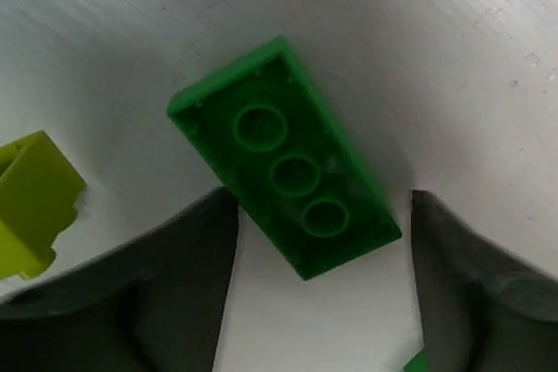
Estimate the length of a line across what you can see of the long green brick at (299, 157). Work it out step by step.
True span ~ 3.2 cm
Endpoints: (237, 197), (343, 130)
Span in pixels = sqrt((343 - 237)**2 + (197 - 130)**2) = 125 px
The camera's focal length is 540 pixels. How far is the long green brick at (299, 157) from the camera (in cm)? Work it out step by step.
Distance from the camera = focal length * true span / span in pixels = 540 * 3.2 / 125 = 13.8 cm
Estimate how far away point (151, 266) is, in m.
0.09
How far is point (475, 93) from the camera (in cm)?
14.2
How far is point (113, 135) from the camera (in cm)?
13.9
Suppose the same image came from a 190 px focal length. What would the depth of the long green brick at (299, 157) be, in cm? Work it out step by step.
Distance from the camera = focal length * true span / span in pixels = 190 * 3.2 / 125 = 4.9 cm
